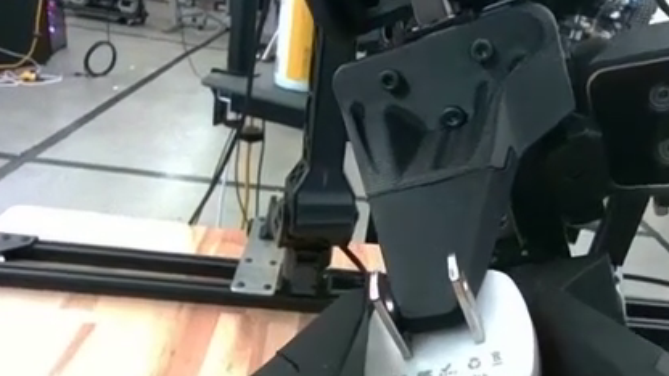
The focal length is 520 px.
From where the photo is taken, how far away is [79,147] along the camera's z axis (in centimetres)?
316.6

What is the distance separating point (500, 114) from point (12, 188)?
294.8 centimetres

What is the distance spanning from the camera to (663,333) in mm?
625

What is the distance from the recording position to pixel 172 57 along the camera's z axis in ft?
17.334

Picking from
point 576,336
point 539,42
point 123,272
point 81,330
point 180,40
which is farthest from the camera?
point 180,40

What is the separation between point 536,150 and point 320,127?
0.395m

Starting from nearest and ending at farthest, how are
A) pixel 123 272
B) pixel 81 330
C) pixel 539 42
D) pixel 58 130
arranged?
pixel 539 42 → pixel 81 330 → pixel 123 272 → pixel 58 130

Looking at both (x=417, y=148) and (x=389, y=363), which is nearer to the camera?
(x=389, y=363)

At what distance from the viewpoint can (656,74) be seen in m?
0.146

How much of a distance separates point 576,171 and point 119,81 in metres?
4.658

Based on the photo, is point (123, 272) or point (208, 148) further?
point (208, 148)

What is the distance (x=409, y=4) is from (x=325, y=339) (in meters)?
0.095

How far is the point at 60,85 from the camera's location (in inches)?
161.69

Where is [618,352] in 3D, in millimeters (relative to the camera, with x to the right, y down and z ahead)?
(40, 24, 68)

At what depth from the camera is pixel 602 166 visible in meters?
0.161

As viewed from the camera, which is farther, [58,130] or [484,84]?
[58,130]

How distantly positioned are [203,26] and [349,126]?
625.3 cm

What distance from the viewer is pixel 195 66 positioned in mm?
5078

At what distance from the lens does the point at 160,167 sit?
3.038 metres

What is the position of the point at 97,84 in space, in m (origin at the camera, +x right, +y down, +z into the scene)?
(-1.773, -0.778, 4.270)

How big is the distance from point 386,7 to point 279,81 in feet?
2.800

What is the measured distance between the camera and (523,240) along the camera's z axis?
6.49 inches

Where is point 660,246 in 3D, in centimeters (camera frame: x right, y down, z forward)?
(180.9, 32.2, 265.5)
